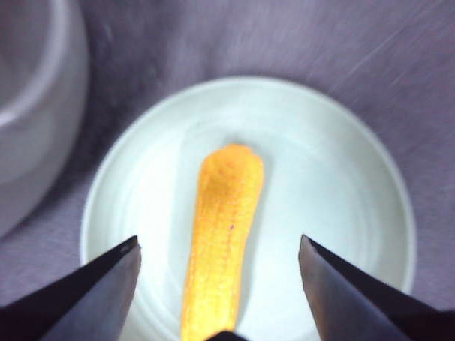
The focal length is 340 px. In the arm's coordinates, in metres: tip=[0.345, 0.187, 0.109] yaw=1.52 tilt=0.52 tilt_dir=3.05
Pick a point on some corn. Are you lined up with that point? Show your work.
Corn: at (222, 240)
Going straight down, the gripper lands at: (217, 239)
Offset right in the picture ≈ 0.003 m
Offset up in the picture ≈ -0.001 m
Picture right, in the arm's axes = (cos(yaw), sin(yaw)) = (cos(1.52), sin(1.52)) = (0.051, 0.999)
Picture up, in the arm's axes = (-sin(yaw), cos(yaw)) = (-0.999, 0.051)
Move = offset right · picture right + offset up · picture up = 0.003 · (0.051, 0.999) + (-0.001) · (-0.999, 0.051) = (0.001, 0.003) m
New position = tip + move = (0.345, 0.187) + (0.001, 0.003) = (0.346, 0.190) m
Distance to move = √(0.001² + 0.003²) = 0.003 m
Lined up (within 0.02 m)? 0.003 < 0.02, so yes
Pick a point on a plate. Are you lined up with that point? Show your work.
Plate: at (335, 166)
Going straight down, the gripper lands at: (217, 239)
Offset right in the picture ≈ 0.080 m
Offset up in the picture ≈ 0.049 m
Picture right, in the arm's axes = (cos(yaw), sin(yaw)) = (cos(1.52), sin(1.52)) = (0.051, 0.999)
Picture up, in the arm's axes = (-sin(yaw), cos(yaw)) = (-0.999, 0.051)
Move = offset right · picture right + offset up · picture up = 0.080 · (0.051, 0.999) + 0.049 · (-0.999, 0.051) = (-0.045, 0.082) m
New position = tip + move = (0.345, 0.187) + (-0.045, 0.082) = (0.300, 0.269) m
Distance to move = √((-0.045)² + 0.082²) = 0.094 m
Lined up (within 0.02 m)? 0.094 ≥ 0.02, so no
